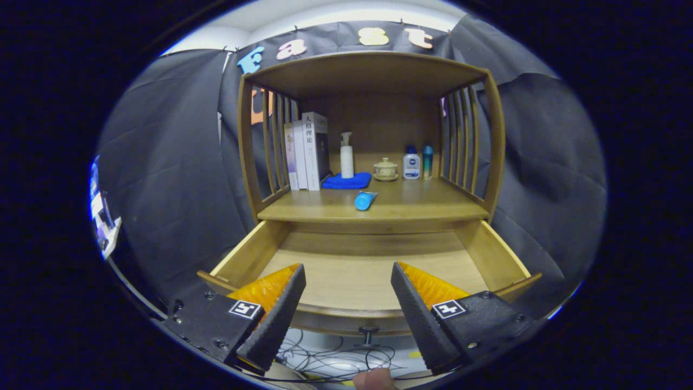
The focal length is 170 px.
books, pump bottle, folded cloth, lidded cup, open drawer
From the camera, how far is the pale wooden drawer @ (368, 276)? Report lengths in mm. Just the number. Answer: 313
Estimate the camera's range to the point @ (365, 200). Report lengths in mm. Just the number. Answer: 361
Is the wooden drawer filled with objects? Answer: No, the drawer looks empty.
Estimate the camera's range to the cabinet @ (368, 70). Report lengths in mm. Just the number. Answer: 316
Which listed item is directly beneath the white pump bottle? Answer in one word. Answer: Cloth
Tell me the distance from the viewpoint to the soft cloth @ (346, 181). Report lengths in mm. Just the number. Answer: 536
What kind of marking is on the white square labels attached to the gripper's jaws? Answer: Black-and-white square marker patterns
